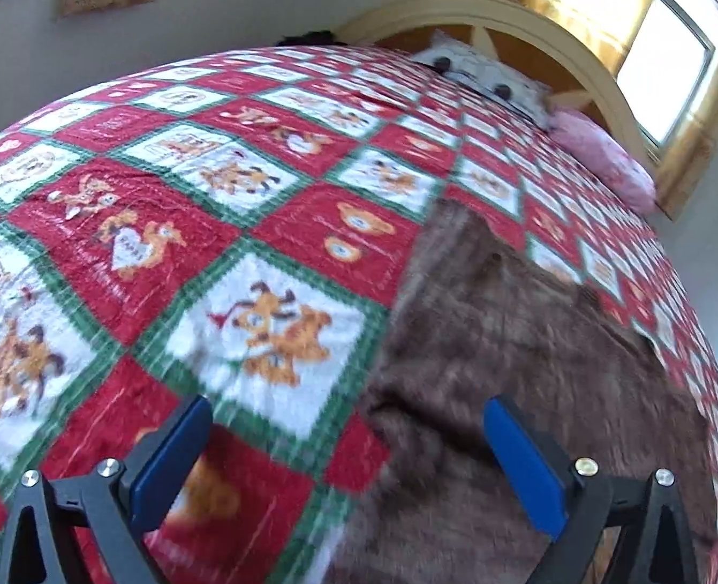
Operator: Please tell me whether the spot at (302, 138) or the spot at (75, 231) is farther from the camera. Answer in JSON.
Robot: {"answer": "spot at (302, 138)"}
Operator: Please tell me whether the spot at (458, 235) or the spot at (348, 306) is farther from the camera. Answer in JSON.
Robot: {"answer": "spot at (458, 235)"}
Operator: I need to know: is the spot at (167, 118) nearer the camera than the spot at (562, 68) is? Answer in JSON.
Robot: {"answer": true}
